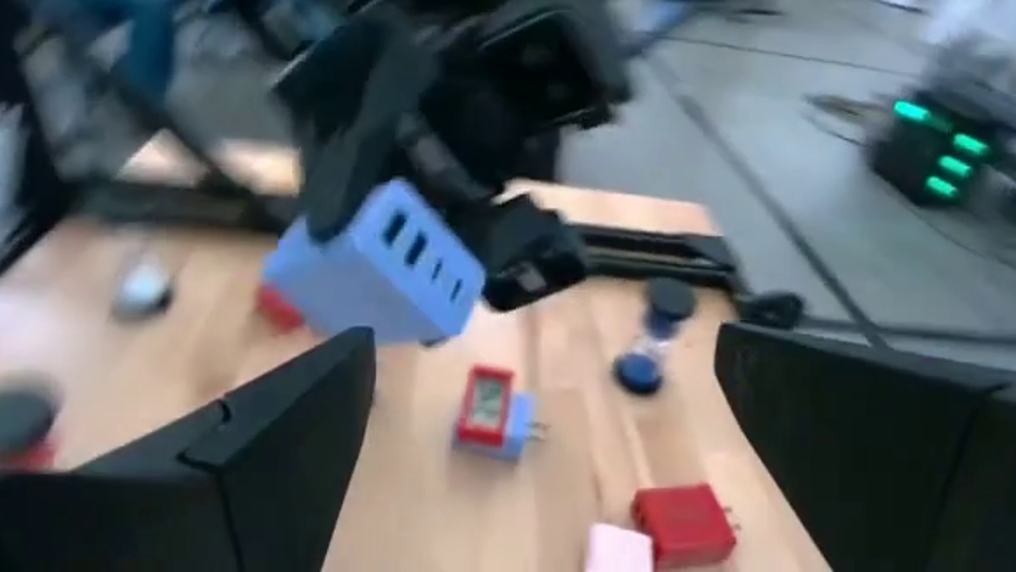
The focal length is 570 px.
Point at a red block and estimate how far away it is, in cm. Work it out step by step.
Pixel: (679, 513)
Edges: (638, 529), (727, 523)
Size in the image = √((727 - 638)² + (529 - 523)²) = 89 px
Physical size ≈ 6.0 cm
Depth = focal length × physical size / size in the image = 570 × 6.0 / 89 = 38.4 cm
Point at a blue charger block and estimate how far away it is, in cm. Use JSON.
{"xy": [390, 280], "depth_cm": 15.8}
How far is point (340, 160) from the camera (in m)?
0.175
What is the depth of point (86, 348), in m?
0.453
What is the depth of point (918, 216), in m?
2.849
